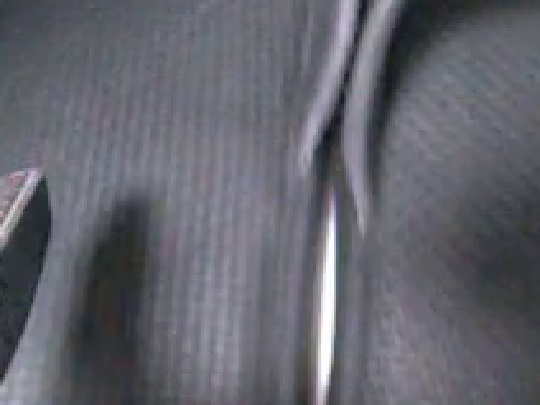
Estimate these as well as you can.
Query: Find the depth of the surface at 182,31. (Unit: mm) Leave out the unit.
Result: 160
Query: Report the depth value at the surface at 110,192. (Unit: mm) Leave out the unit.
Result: 146
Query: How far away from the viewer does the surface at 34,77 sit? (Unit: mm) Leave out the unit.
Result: 160
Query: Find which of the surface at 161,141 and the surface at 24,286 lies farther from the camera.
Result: surface at 161,141
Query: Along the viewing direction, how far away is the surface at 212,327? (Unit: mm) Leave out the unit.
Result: 136
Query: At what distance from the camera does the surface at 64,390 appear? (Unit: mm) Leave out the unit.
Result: 132
